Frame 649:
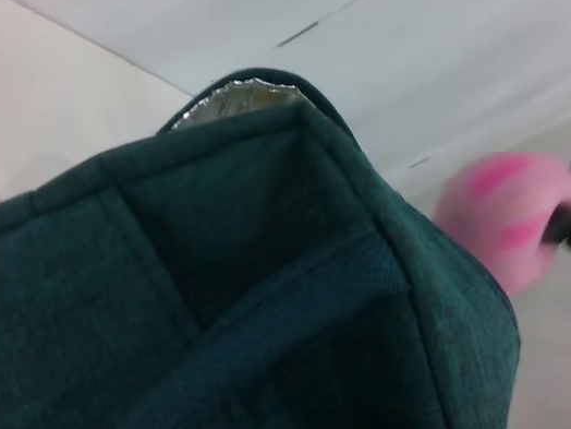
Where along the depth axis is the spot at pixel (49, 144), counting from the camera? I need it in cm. 41.2
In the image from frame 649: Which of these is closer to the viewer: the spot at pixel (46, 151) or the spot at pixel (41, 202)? spot at pixel (41, 202)
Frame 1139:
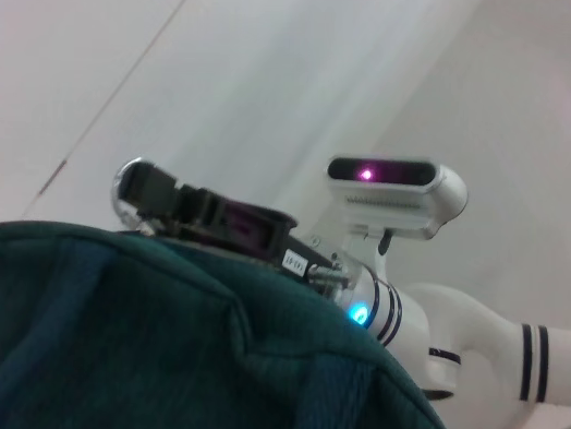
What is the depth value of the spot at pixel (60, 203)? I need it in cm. 69.5
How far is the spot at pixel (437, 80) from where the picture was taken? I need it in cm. 161.2
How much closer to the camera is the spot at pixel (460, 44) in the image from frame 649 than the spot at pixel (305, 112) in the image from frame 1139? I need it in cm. 27.4
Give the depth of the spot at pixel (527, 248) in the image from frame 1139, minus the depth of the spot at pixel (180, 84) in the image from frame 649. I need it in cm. 96.6
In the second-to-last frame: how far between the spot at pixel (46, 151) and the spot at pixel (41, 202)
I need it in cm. 25.4
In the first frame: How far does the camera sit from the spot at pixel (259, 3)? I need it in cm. 56.9
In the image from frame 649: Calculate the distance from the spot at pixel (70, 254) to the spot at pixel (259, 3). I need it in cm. 44.7
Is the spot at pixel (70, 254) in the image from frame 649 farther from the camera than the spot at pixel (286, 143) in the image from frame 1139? nope
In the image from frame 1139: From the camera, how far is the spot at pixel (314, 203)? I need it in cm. 145.7
